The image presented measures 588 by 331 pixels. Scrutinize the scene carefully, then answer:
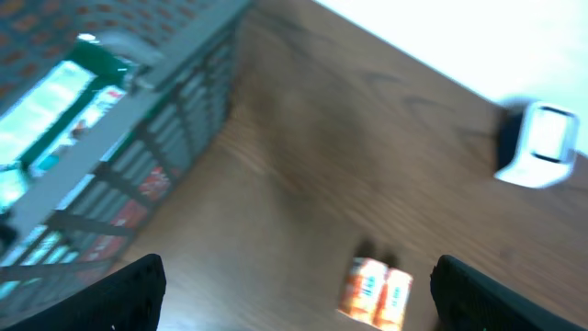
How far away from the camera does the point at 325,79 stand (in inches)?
20.33

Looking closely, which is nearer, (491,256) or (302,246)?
(302,246)

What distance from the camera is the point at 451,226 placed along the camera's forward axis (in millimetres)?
472

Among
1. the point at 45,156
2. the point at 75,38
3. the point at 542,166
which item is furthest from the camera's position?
the point at 542,166

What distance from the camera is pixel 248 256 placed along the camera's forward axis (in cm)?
40.1

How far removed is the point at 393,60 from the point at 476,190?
276 millimetres

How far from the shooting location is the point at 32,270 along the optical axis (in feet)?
0.691

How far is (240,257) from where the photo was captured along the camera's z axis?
399 mm

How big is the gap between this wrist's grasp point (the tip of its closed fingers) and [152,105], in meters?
0.161

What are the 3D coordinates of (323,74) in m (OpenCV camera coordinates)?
(0.048, -0.160, 0.519)

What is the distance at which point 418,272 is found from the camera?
1.438ft

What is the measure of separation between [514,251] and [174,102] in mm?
545

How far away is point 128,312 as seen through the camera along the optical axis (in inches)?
3.04

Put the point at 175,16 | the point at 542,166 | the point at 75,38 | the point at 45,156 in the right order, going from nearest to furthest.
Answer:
the point at 175,16
the point at 45,156
the point at 75,38
the point at 542,166

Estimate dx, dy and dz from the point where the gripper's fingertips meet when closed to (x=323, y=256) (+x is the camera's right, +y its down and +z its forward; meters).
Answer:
(0.040, 0.093, 0.325)

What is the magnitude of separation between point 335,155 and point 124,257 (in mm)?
324

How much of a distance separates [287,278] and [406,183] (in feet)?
0.788

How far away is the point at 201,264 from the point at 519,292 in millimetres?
480

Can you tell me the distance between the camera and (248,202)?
424 millimetres

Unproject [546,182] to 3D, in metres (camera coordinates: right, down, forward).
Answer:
(0.411, 0.027, 0.485)

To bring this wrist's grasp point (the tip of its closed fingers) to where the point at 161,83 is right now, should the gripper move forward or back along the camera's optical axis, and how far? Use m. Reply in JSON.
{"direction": "forward", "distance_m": 0.102}

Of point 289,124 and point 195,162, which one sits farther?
point 289,124

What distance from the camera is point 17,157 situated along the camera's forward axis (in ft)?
1.143

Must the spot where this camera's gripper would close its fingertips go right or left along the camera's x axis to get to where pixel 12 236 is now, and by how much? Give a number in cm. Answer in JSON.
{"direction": "left", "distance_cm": 15.2}

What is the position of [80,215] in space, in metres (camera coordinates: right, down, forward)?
(-0.163, 0.037, 0.223)

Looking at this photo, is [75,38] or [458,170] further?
[458,170]

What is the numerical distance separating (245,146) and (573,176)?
1.985 feet
